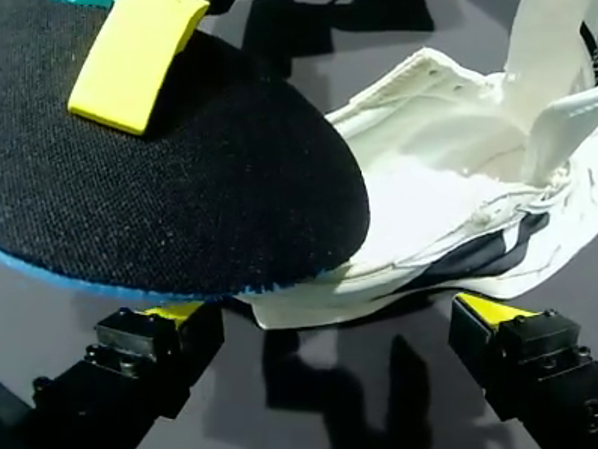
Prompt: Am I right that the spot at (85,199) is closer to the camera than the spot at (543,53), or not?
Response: yep

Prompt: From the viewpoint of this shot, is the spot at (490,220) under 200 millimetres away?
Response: yep

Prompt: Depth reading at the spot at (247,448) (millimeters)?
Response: approximately 167 millimetres

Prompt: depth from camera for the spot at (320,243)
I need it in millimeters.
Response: approximately 85 millimetres

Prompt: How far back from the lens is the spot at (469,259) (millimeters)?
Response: approximately 124 millimetres

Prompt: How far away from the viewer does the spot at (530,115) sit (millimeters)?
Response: approximately 111 millimetres

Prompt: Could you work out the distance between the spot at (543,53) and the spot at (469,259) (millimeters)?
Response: approximately 93 millimetres

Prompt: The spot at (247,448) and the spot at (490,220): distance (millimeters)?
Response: approximately 192 millimetres

